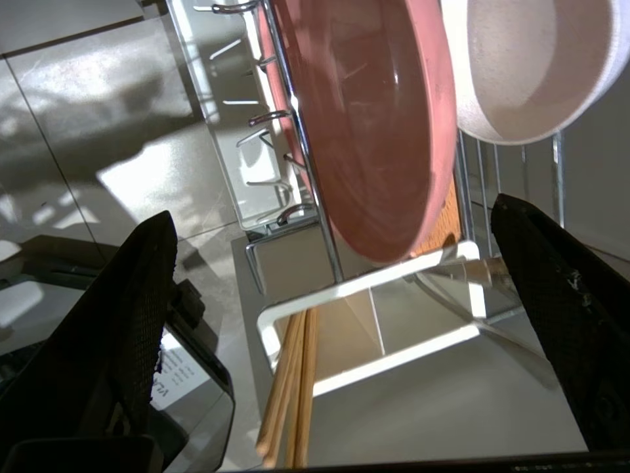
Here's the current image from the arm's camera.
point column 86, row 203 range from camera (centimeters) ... 77
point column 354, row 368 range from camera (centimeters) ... 31
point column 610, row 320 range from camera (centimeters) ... 8
